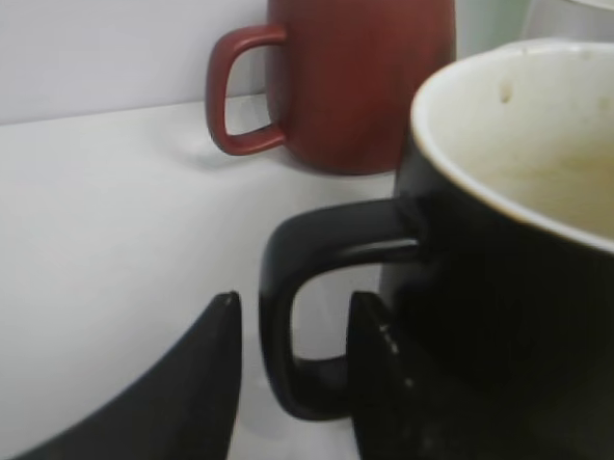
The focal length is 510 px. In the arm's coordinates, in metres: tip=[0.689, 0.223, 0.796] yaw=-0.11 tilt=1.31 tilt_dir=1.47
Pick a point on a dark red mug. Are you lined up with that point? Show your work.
Dark red mug: pixel (359, 66)
Where the gripper would land, going straight down: (293, 344)
Gap right in the picture ≈ 0.027 m
Gap up in the picture ≈ 0.117 m
Picture right, in the arm's axes = (cos(yaw), sin(yaw)) = (cos(-0.11), sin(-0.11)) = (0.994, -0.110)
Picture up, in the arm's axes = (-sin(yaw), cos(yaw)) = (0.110, 0.994)
Move = gap right · picture right + gap up · picture up = 0.027 · (0.994, -0.110) + 0.117 · (0.110, 0.994) = (0.040, 0.113) m
New position = tip + move = (0.689, 0.223) + (0.040, 0.113) = (0.729, 0.336) m
Length of the move = √(0.040² + 0.113²) = 0.120 m
Lined up (within 0.02 m)? 0.120 ≥ 0.02, so no
